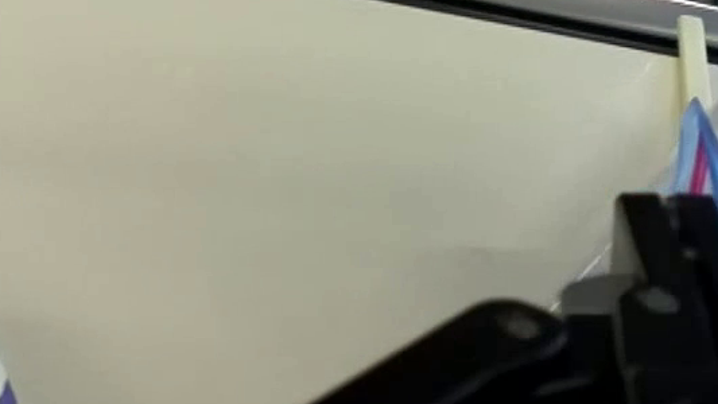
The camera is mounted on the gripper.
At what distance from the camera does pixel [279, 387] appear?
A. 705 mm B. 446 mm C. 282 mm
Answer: C
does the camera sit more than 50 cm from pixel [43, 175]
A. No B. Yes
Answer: A
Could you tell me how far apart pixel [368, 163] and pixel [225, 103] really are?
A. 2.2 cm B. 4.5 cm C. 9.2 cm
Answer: B
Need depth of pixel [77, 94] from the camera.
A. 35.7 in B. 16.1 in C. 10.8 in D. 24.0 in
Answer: C
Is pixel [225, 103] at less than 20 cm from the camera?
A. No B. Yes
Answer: A
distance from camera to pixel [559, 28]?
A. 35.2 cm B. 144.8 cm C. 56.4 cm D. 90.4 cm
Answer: A
